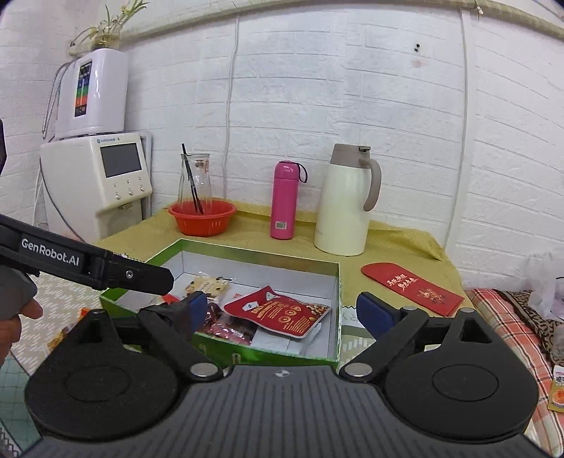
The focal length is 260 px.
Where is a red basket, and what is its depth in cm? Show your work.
Position in the image: (190, 224)
Endpoints: (175, 221), (231, 216)
Size in the image = sqrt((231 - 175)^2 + (221 - 216)^2) = 56 px
True size: about 14.4 cm
Depth = focal length * true size / size in the image = 260 * 14.4 / 56 = 66.9 cm
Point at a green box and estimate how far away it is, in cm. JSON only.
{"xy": [310, 279], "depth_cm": 41.3}
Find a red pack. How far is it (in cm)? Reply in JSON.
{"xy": [275, 312], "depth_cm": 32.5}
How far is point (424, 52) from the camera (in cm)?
51.6
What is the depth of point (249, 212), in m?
0.753
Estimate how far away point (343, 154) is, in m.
0.568
